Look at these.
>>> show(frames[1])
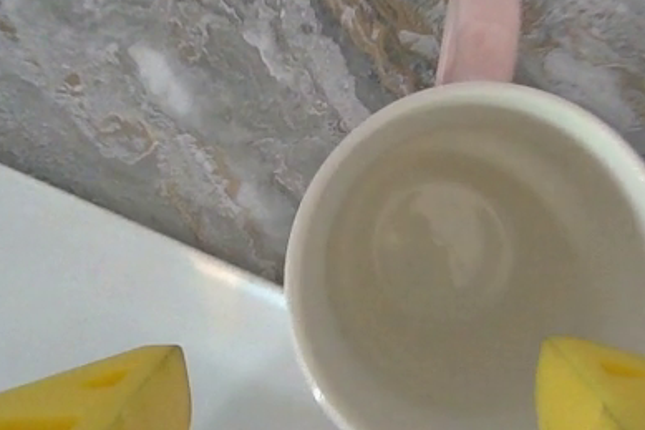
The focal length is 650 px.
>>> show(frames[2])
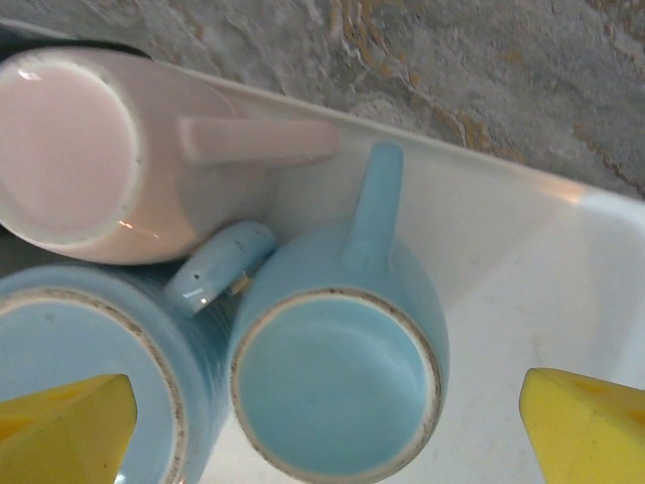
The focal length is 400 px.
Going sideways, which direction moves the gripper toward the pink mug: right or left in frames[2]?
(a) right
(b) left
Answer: (b)
